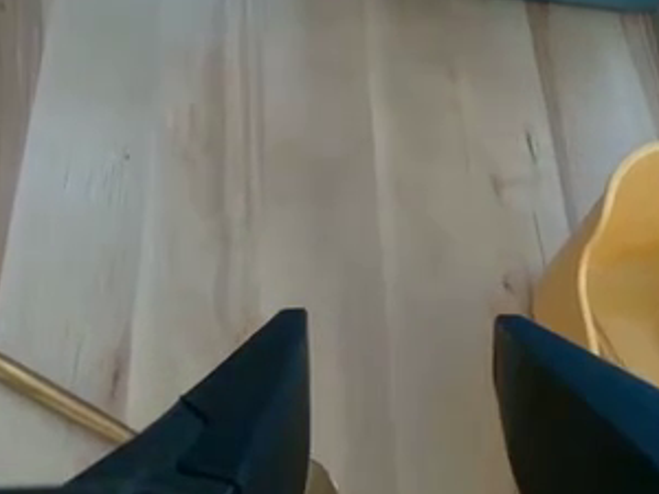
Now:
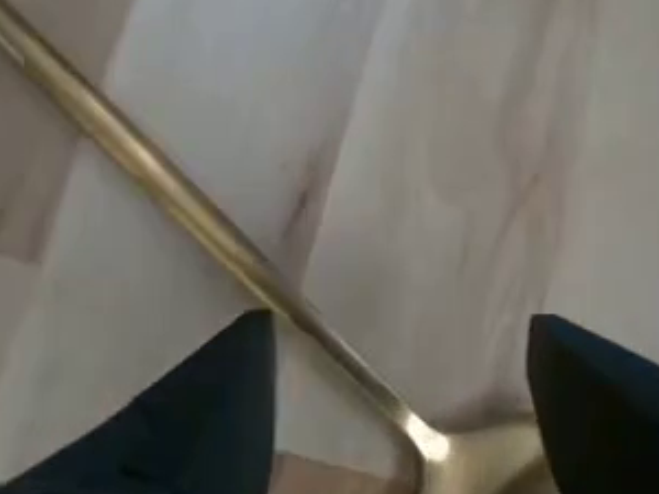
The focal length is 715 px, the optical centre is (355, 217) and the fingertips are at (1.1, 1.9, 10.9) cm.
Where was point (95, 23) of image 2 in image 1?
out of view
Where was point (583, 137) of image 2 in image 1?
[261, 309]
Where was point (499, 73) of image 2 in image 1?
[211, 286]
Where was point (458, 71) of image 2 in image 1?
[189, 290]
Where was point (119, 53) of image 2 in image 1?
out of view
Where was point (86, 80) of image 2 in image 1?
out of view
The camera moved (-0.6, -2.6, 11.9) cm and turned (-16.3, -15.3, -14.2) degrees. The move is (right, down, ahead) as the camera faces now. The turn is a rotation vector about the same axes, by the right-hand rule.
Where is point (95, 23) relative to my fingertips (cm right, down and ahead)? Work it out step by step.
In image 1: out of view, so can't triangulate
Depth ≈ 12.8 cm
Right of the camera = (x − centre x) × depth ÷ focal length = (95 − 355) × 12.8 ÷ 715 = -4.7 cm
Down from the camera = (y − centre y) × depth ÷ focal length = (23 − 217) × 12.8 ÷ 715 = -3.5 cm
From the fingertips = (right, down, depth) − fingertips = (-4.7, -3.5, 12.8) − (1.1, 1.9, 10.9) = (-5.8, -5.4, 1.9) cm
Between the fingers? no
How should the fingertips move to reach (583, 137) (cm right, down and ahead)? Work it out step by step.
In image 1: (261, 309)
Lens distortion: small
Corrected for the turn = (261, 309) rotated by (16.3, 15.3, 14.2) degrees = (458, 103)
Shift in x = 458 − 583 = -125 px
Pixels from centre = 458 − 355 = 103 px
Depth = (focal length × move right − pixels from centre × move ahead) ÷ shift = (715 × (-0.6) − 103 × 11.9) ÷ (-125) = (-429 − 1225.7) ÷ (-125) = -1654.7 ÷ (-125) = 13.2 cm
Right of the camera = (x − centre x) × depth ÷ focal length = (583 − 355) × 13.2 ÷ 715 = 4.2 cm
Down from the camera = (y − centre y) × depth ÷ focal length = (137 − 217) × 13.2 ÷ 715 = -1.5 cm
From the fingertips = (right, down, depth) − fingertips = (4.2, -1.5, 13.2) − (1.1, 1.9, 10.9) = (3.1, -3.4, 2.3) cm
Between the fingers? no
